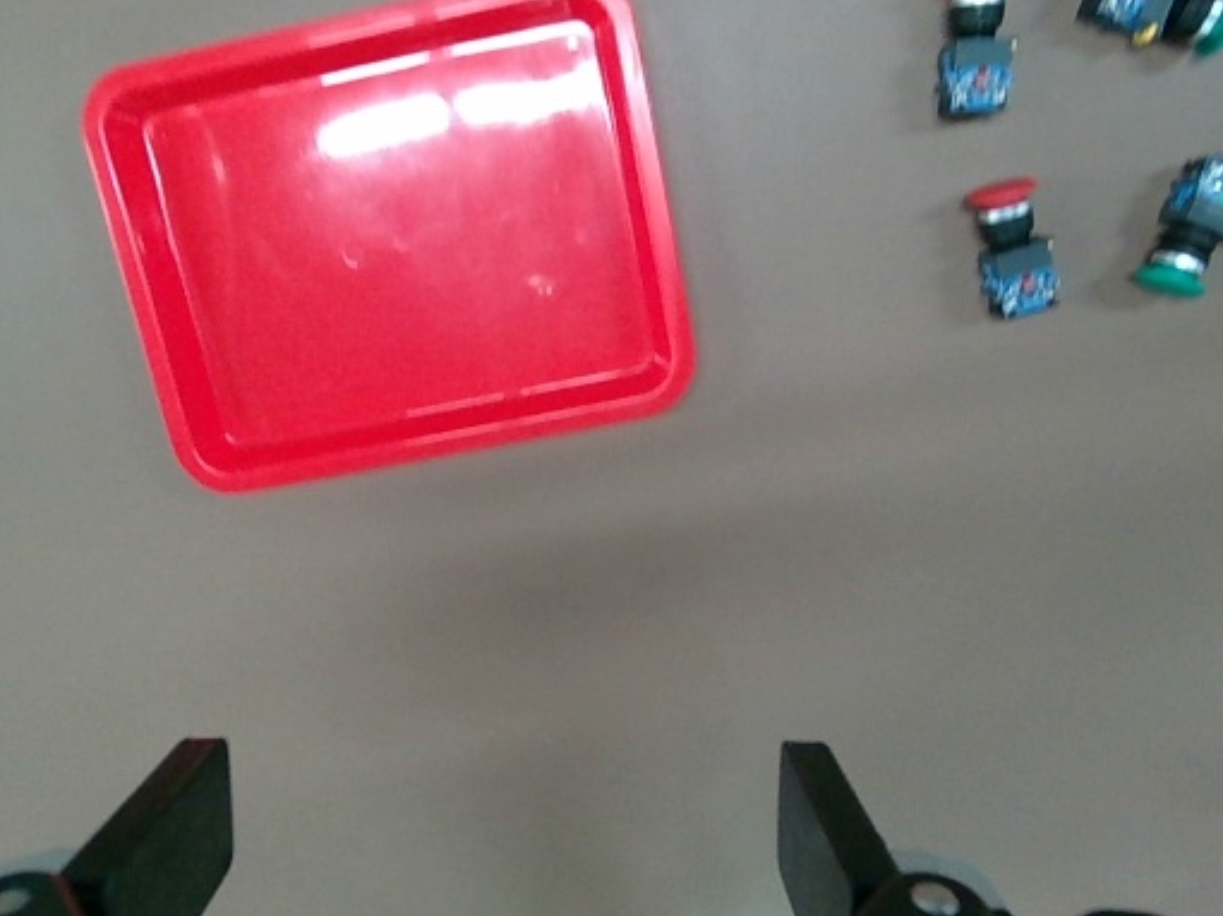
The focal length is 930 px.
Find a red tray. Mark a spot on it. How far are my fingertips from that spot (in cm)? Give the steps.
Where the fingertips would meet: at (507, 762), depth: about 16.4 cm
Red tray: at (392, 219), depth: about 57.8 cm
Forward = object depth - fingertip depth = 57.8 - 16.4 = 41.4 cm
Right of the fingertips: about -9.8 cm
Down from the fingertips: about -18.1 cm
Distance = sqrt(forward^2 + right^2 + down^2) = sqrt(41.4^2 + (-9.8)^2 + (-18.1)^2) = 46.2 cm
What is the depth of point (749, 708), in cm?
64.1
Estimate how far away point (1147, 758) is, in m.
0.639
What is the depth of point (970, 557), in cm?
61.3
